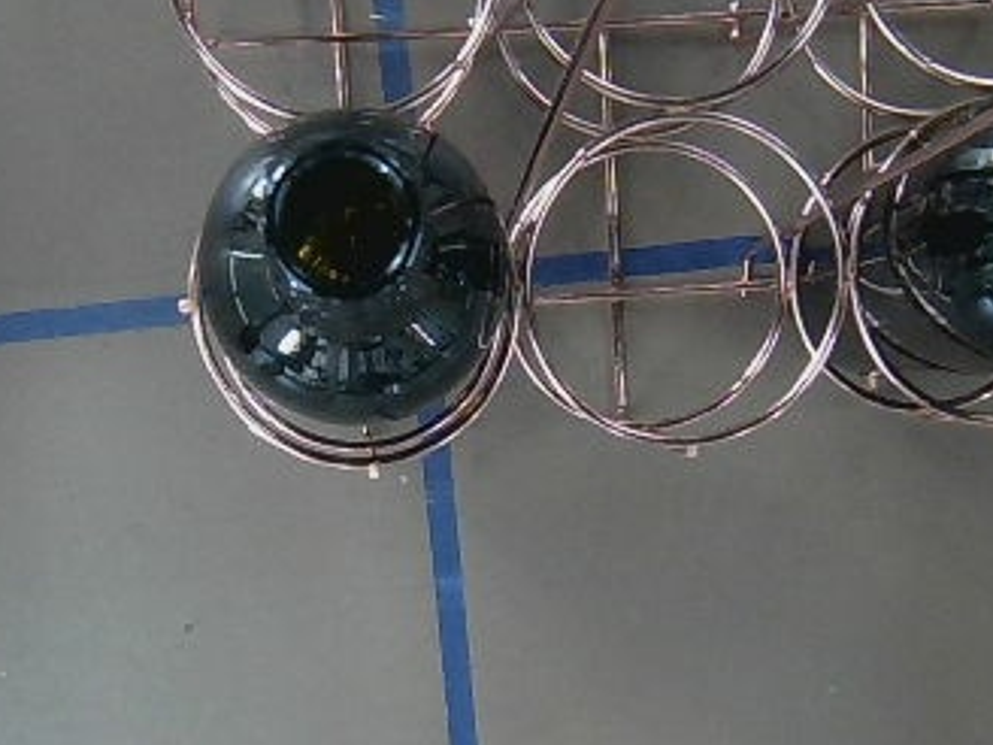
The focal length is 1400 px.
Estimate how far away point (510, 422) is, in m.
0.487
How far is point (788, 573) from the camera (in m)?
0.501
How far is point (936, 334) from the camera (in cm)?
35.8
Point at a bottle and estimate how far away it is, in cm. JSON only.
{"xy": [352, 258], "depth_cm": 22.6}
